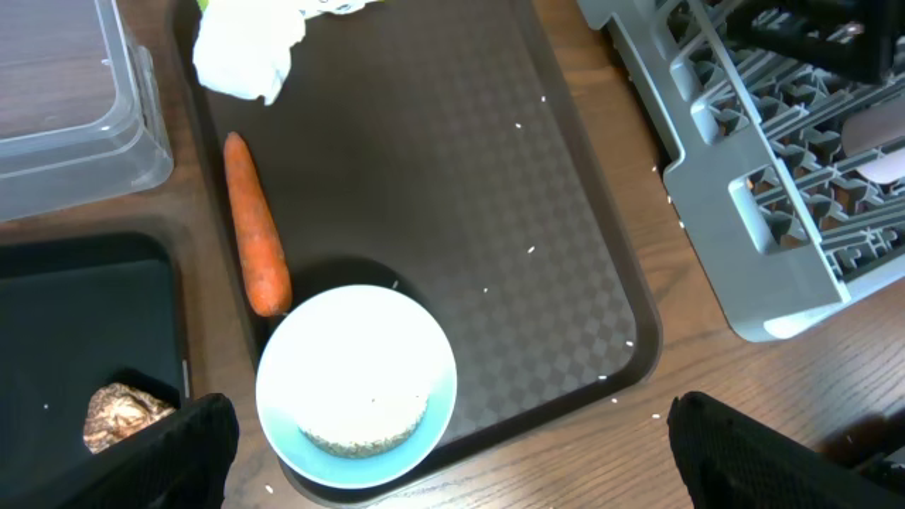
If this photo were rotated 180 degrees, would the orange carrot end up left of centre?
No

Gust hitting the orange carrot on its outward-facing side: would it move left or right in the photo?
Right

